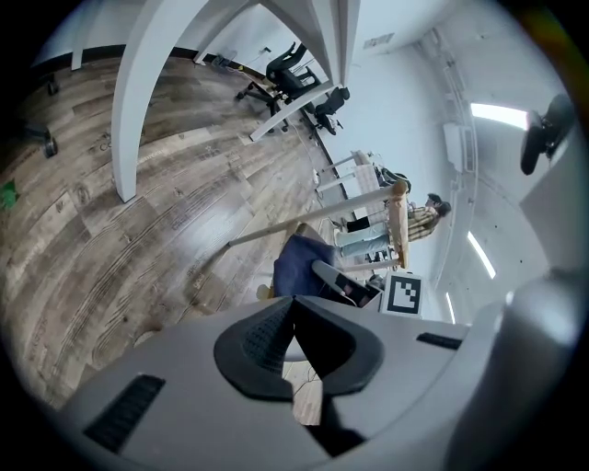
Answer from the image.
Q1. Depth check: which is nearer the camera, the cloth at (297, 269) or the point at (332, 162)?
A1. The cloth at (297, 269)

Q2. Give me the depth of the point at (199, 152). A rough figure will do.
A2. 56cm

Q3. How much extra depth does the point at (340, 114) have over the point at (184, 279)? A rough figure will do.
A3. 191cm

